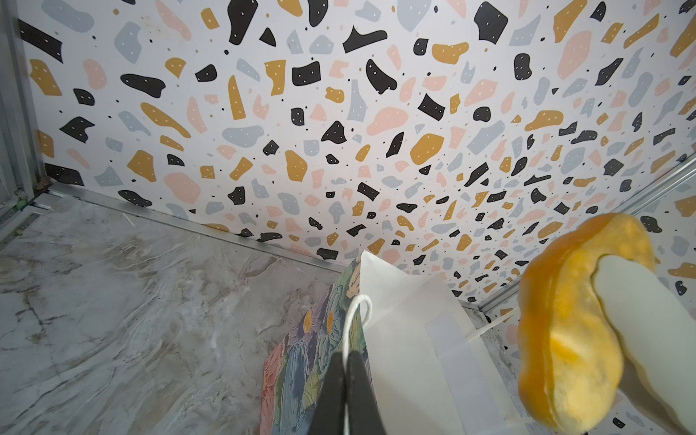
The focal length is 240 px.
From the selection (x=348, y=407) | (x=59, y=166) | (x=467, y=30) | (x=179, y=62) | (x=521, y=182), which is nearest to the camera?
(x=348, y=407)

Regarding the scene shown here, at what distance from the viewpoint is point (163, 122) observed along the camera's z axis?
0.37m

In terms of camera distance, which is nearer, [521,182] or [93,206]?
[93,206]

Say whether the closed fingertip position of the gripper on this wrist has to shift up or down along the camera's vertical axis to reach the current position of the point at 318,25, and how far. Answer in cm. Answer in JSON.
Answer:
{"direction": "up", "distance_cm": 30.6}

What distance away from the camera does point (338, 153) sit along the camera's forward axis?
45.1 cm

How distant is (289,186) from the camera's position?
1.572 ft

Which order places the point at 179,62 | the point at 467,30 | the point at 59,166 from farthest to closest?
the point at 59,166, the point at 467,30, the point at 179,62

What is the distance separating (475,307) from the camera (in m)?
0.90

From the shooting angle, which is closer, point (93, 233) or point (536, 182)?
point (93, 233)

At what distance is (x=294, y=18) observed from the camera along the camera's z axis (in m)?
0.32

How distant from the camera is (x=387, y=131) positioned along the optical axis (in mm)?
438

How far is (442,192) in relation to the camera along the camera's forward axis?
21.72 inches

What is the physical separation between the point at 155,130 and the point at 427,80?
436mm

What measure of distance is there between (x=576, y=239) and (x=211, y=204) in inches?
20.61

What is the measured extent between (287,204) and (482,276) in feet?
2.20

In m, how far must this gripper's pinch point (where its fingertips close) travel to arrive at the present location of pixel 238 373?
0.33

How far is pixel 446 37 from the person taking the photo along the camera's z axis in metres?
0.36

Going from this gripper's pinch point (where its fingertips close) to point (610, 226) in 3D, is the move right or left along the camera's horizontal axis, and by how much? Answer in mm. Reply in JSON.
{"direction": "right", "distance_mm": 156}

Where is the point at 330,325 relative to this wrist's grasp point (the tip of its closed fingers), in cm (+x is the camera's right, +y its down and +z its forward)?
(-1.0, 2.1, 10.0)

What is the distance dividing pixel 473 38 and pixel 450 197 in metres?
0.29

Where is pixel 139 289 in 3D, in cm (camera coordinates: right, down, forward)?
(-29.9, 8.2, 35.4)

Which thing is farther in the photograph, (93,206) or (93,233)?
(93,206)

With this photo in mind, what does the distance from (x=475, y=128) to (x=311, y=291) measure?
445mm

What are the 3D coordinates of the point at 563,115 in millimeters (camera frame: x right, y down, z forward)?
(430, -209, 476)

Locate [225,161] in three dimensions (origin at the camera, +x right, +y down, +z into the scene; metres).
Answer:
(-0.209, -0.111, 0.427)

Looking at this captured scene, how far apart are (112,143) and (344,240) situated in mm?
455

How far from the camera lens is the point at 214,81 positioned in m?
0.35
